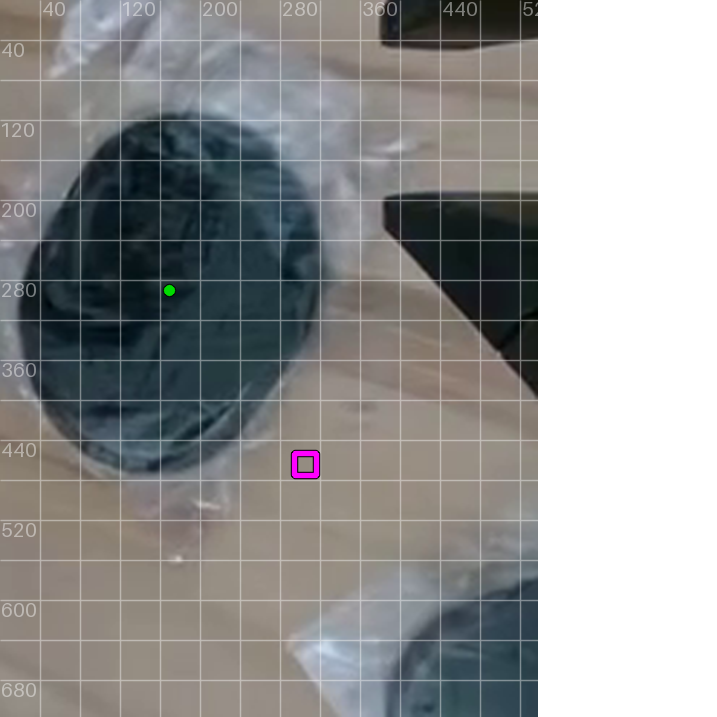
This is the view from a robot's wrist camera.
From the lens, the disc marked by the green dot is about 9.4 in away.
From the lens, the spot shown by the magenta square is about 9.2 in away.
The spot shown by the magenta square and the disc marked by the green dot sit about 2.1 in from each other.
